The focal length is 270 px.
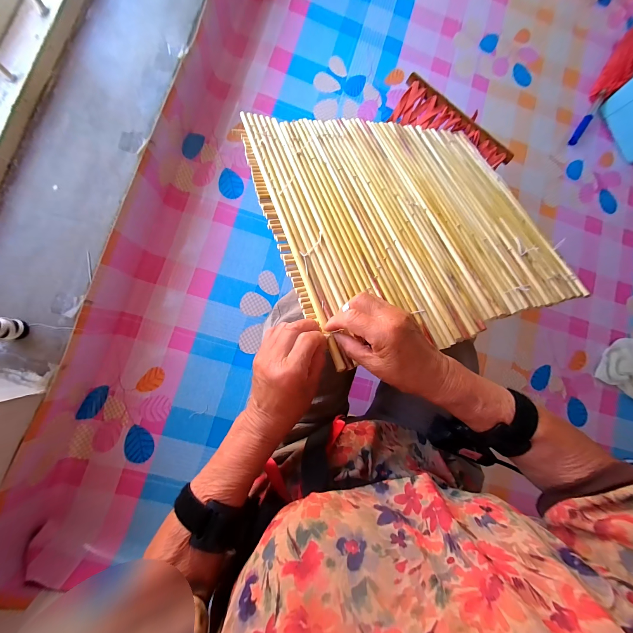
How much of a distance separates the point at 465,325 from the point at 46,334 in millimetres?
750

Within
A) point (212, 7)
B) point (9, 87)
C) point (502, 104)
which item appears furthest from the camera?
point (502, 104)

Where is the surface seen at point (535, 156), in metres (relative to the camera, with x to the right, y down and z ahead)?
(0.691, -0.504, 0.847)

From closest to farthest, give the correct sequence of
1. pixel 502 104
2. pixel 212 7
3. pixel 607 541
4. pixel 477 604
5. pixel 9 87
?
1. pixel 477 604
2. pixel 607 541
3. pixel 9 87
4. pixel 212 7
5. pixel 502 104

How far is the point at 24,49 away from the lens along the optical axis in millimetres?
517

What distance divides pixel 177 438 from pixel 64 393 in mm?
262

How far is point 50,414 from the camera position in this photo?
0.558 meters

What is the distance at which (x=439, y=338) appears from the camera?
0.338 metres

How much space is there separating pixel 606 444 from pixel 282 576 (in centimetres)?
104.2

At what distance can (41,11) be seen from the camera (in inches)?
20.73

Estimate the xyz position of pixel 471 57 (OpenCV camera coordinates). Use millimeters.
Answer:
(499, -831, 862)

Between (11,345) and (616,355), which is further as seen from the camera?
(616,355)

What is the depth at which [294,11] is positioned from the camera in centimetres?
78.8

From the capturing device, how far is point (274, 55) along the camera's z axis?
0.780 metres

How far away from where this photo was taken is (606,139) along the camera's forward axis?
886 millimetres

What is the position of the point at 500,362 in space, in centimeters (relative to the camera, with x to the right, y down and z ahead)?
(53.7, 13.3, 78.1)

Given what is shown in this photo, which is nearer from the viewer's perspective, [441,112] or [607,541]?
[607,541]

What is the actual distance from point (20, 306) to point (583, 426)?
1.407 m

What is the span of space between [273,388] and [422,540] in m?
0.165

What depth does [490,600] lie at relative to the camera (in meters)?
0.159

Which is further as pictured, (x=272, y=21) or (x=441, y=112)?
(x=272, y=21)

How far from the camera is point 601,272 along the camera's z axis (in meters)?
0.817

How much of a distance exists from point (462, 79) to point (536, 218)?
49.8cm
